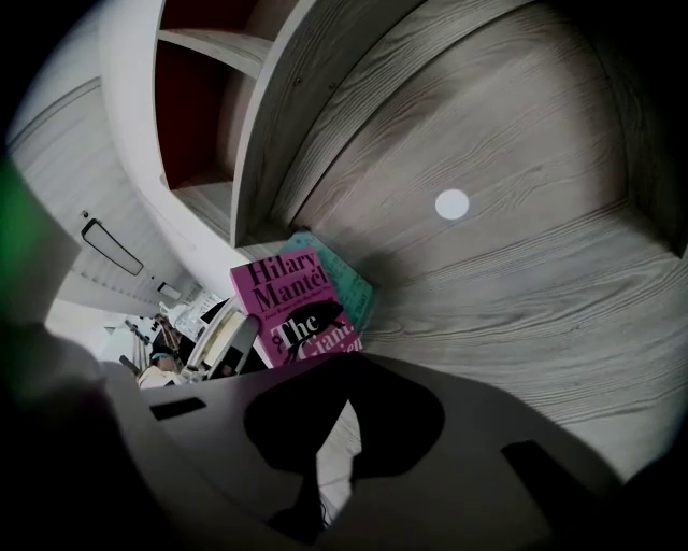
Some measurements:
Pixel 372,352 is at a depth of 30.1 cm.
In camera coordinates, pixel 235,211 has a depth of 19.5 cm.
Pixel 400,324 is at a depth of 29.4 cm.
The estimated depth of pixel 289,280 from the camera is 27.6 cm.
